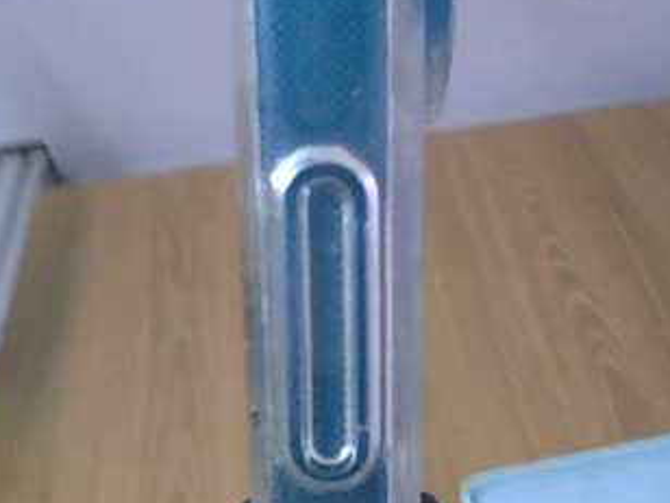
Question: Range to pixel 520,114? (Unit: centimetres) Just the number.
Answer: 82.8

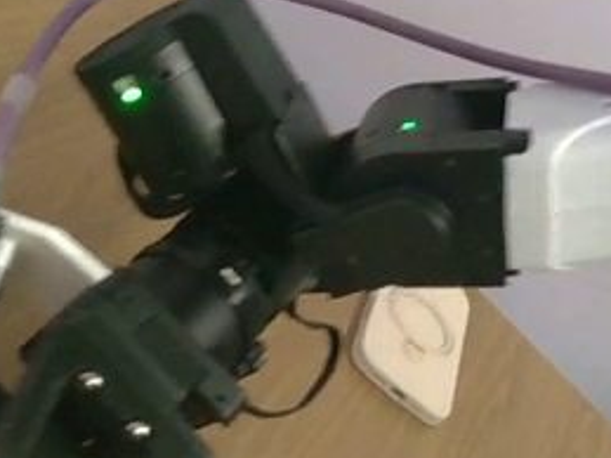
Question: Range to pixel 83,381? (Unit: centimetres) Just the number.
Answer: 27.4

